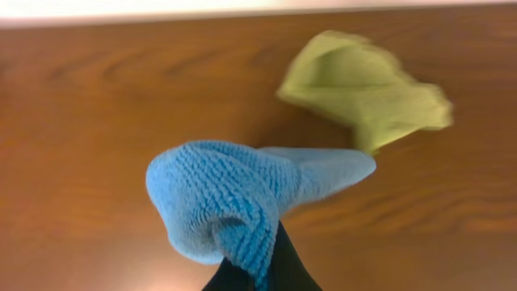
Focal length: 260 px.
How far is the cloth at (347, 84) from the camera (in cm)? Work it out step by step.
Actual span ≈ 19.8 cm
Endpoints: (299, 53), (418, 129)
Span in the image = √((418 - 299)² + (129 - 53)²) = 141 px
Distance from the camera = focal length · actual span / span in the image = 260 · 19.8 / 141 = 36.5 cm
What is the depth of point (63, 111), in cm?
41.6
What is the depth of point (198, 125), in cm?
39.9
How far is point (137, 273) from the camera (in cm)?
35.7
